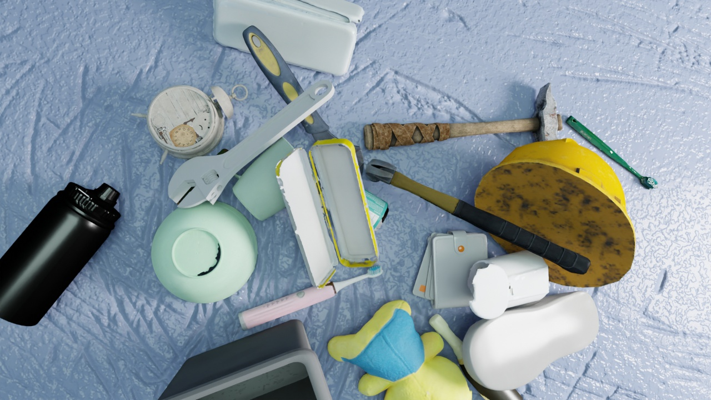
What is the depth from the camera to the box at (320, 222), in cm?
70.7
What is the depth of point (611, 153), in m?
0.834
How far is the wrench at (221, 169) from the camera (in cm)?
71.3
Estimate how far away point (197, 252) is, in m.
0.671
